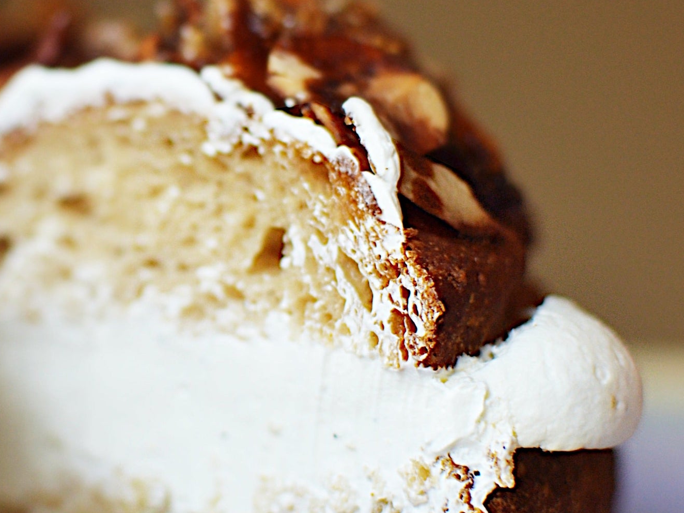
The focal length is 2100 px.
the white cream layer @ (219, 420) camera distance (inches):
10
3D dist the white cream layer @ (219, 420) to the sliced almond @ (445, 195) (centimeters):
4
